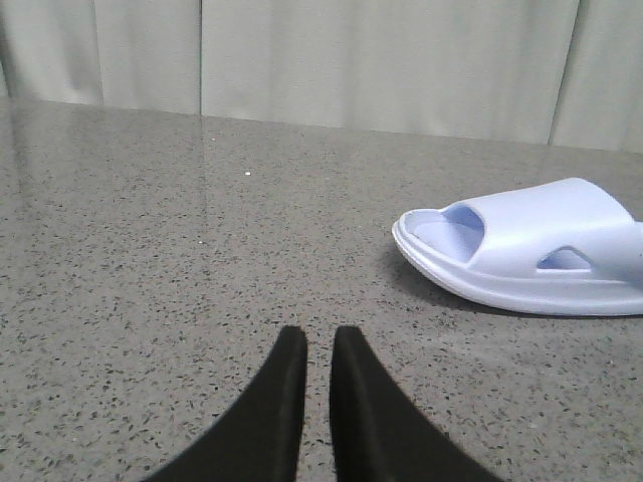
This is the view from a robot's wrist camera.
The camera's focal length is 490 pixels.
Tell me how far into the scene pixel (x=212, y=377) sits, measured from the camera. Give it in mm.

218 millimeters, roughly.

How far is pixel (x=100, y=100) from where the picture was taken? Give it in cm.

Looks like 61.4 centimeters.

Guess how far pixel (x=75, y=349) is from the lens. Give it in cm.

22.6 centimeters from the camera.

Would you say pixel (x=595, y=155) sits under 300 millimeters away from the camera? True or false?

false

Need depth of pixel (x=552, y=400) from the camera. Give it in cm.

Its depth is about 22.3 centimeters.

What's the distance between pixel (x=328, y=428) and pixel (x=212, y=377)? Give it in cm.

About 5.6 centimeters, straight-line.

